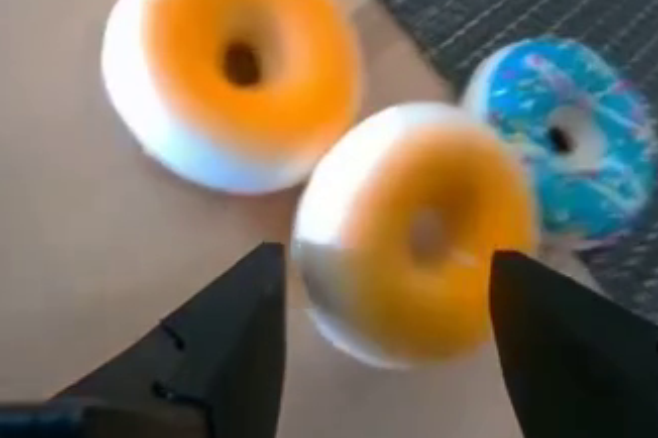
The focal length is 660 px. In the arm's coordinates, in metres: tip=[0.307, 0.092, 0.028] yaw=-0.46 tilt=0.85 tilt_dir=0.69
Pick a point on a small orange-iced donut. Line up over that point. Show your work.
Small orange-iced donut: at (416, 253)
Where the gripper would land: (398, 275)
Offset right in the image ~ 0.004 m
Offset up in the image ~ 0.004 m
Image right, in the arm's axes = (cos(yaw), sin(yaw)) = (cos(-0.46), sin(-0.46)) = (0.896, -0.444)
Image up, in the arm's axes = (-sin(yaw), cos(yaw)) = (0.444, 0.896)
Move = offset right * image right + offset up * image up = 0.004 * (0.896, -0.444) + 0.004 * (0.444, 0.896) = (0.005, 0.002) m
New position = tip + move = (0.307, 0.092) + (0.005, 0.002) = (0.312, 0.094) m
Length of the move = sqrt(0.005**2 + 0.002**2) = 0.005 m
Lined up to begin with (within 0.02 m)? 0.005 < 0.02, so yes
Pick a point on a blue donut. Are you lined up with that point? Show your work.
Blue donut: at (560, 156)
Where the gripper would land: (398, 275)
Offset right in the image ~ 0.054 m
Offset up in the image ~ 0.038 m
Image right, in the arm's axes = (cos(yaw), sin(yaw)) = (cos(-0.46), sin(-0.46)) = (0.896, -0.444)
Image up, in the arm's axes = (-sin(yaw), cos(yaw)) = (0.444, 0.896)
Move = offset right * image right + offset up * image up = 0.054 * (0.896, -0.444) + 0.038 * (0.444, 0.896) = (0.065, 0.010) m
New position = tip + move = (0.307, 0.092) + (0.065, 0.010) = (0.372, 0.102) m
Length of the move = sqrt(0.065**2 + 0.010**2) = 0.066 m
Lined up (within 0.02 m)? 0.066 >= 0.02, so no
